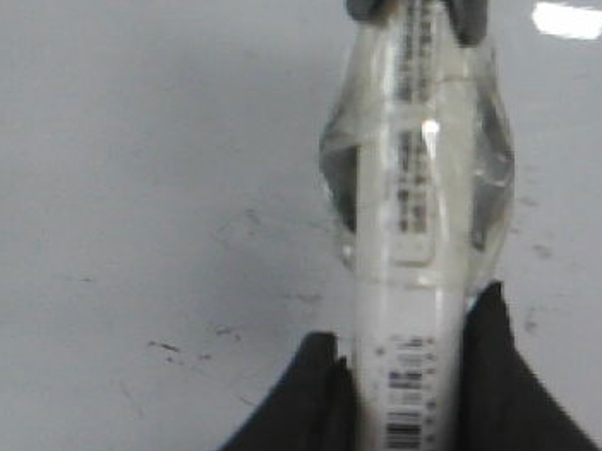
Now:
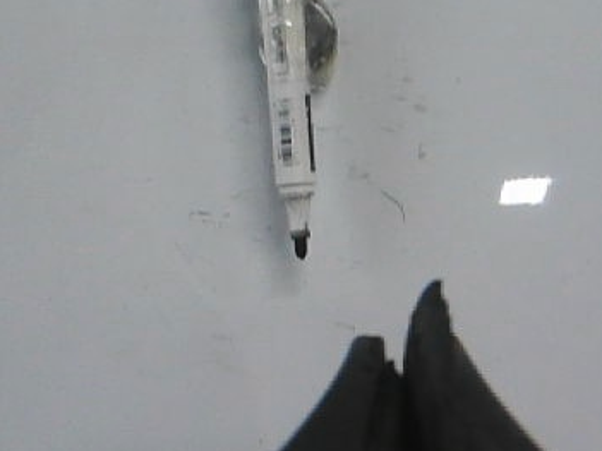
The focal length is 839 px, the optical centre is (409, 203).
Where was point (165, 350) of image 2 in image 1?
out of view
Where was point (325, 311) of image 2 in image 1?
out of view
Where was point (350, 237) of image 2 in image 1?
hidden
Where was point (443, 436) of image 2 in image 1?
on the gripper
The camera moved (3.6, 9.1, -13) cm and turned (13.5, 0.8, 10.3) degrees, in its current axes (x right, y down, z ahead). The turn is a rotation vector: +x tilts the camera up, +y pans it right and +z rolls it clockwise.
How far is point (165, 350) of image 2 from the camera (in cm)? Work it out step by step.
Same point in image 1: out of view, so can't triangulate
Depth by eye ≈ 32.0 cm
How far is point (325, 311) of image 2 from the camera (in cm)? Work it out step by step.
Same point in image 1: out of view, so can't triangulate
Depth by eye ≈ 31.8 cm
